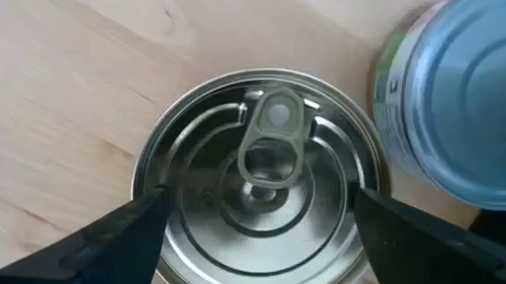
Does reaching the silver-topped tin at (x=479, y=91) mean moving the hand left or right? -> Right.
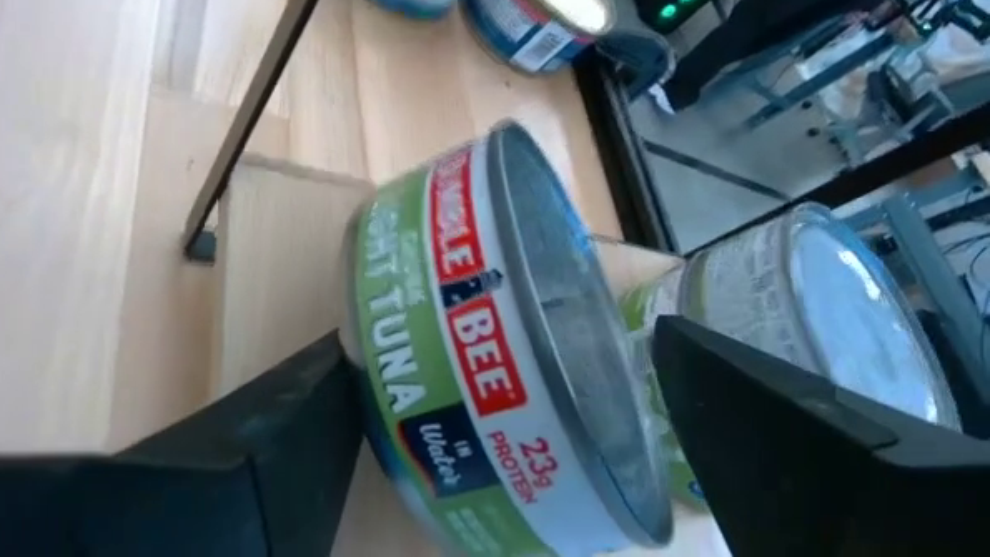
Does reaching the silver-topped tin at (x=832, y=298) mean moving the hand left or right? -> Right.
